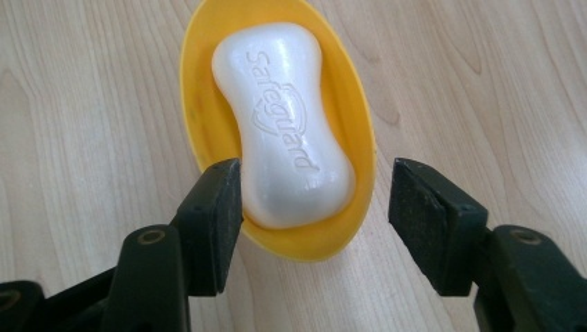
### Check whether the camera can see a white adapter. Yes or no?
no

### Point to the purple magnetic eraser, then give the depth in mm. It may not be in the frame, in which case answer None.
None

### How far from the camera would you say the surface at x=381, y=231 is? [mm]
173 millimeters

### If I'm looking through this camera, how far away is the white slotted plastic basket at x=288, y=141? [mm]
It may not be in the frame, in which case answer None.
None

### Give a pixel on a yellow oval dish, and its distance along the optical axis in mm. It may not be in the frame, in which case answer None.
x=201, y=130, 135 millimeters

